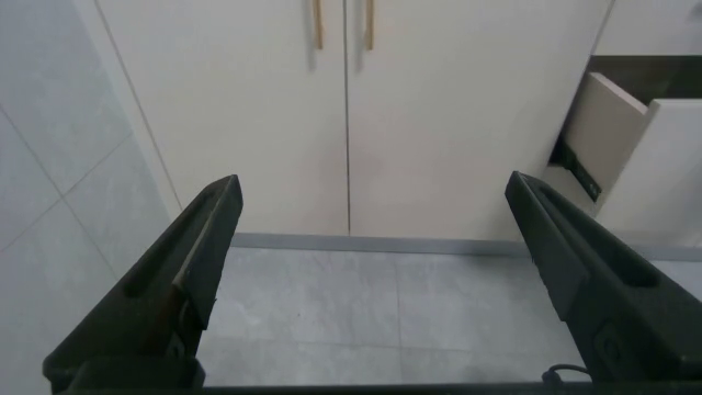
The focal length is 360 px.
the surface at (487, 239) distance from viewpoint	0.926 metres
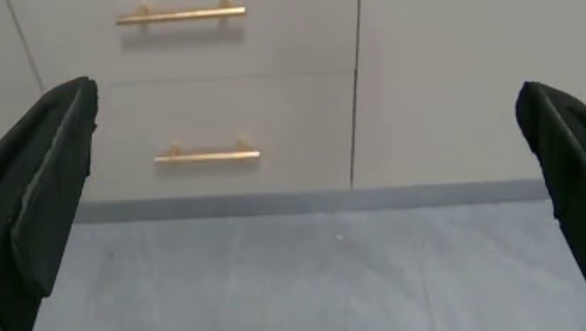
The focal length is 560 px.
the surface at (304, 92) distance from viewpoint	0.804 metres
